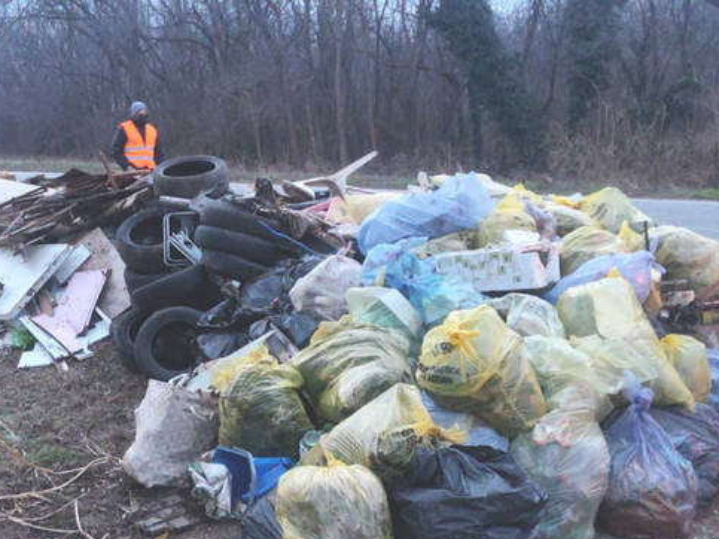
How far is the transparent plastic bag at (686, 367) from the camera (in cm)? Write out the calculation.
Edge pixels: (665, 335), (707, 400)
Real size ≈ 38.4 cm
Size in pixels = √((707 - 665)² + (400 - 335)²) = 77 px
Focal length ≈ 780 px
Distance from the camera = focal length × real size / size in pixels = 780 × 38.4 / 77 = 389.0 cm
